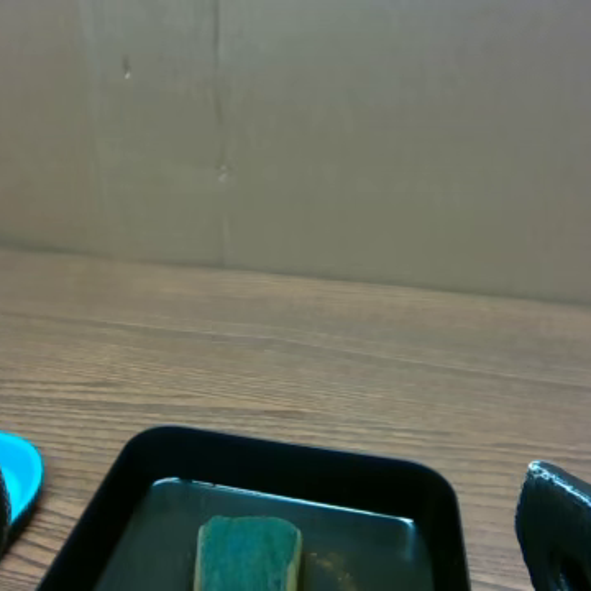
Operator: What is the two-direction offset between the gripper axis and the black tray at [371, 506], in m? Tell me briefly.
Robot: Shift 0.065 m to the right and 0.171 m down.
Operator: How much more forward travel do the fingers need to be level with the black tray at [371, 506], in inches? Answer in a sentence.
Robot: Projected onto the approach axis, the distance from the fingertips to the black tray at [371, 506] comes to 6.3 in.
